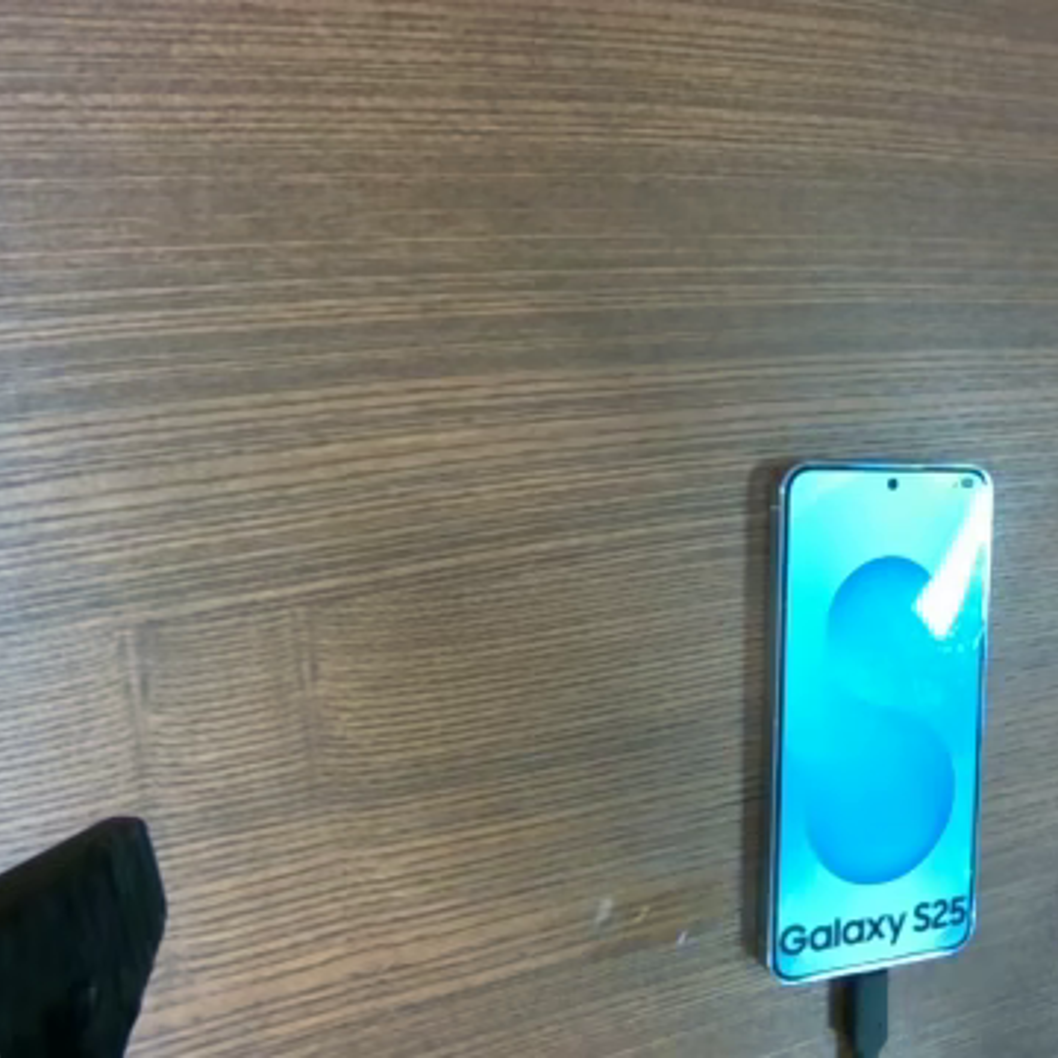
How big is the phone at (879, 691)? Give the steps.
Real size ≈ 14.4 cm
Edge pixels: (872, 967), (886, 465)
Size in pixels = √((886 − 872)² + (967 − 465)²) = 502 px
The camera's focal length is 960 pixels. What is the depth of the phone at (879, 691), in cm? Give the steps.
Depth = focal length × real size / size in pixels = 960 × 14.4 / 502 = 27.5 cm
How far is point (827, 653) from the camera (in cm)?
26.3
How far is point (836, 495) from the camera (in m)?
0.260
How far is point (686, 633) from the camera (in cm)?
25.6
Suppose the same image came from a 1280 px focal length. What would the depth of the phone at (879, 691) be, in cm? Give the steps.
Depth = focal length × real size / size in pixels = 1280 × 14.4 / 502 = 36.7 cm
